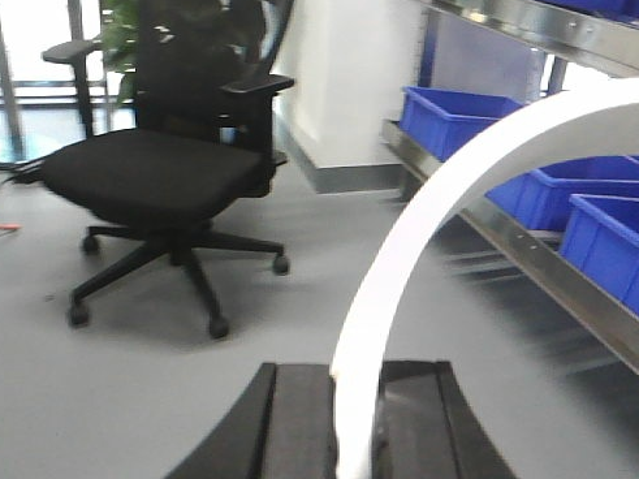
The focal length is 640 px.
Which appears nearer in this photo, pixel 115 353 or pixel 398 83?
pixel 115 353

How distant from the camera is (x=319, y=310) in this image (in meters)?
1.87

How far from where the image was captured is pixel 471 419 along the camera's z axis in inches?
3.58

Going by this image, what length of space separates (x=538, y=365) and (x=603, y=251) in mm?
443

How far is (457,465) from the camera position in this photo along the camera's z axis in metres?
0.08

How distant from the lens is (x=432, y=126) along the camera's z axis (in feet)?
6.84

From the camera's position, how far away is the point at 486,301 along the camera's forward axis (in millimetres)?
1998

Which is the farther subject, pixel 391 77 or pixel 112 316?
pixel 391 77

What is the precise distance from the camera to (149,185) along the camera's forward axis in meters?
1.60

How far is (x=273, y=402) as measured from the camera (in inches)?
3.70

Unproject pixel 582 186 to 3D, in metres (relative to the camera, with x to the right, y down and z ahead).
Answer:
(0.661, -0.133, 1.608)

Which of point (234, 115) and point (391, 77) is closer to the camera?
point (234, 115)

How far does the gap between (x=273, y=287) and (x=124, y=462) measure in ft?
2.42

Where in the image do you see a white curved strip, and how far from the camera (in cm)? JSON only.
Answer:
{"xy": [488, 154], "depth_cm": 12.6}

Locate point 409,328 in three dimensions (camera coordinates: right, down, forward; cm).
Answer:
(25.6, 25.4, 184.0)

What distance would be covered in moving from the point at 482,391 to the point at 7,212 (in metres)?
1.69

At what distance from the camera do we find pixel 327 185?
101.10 inches
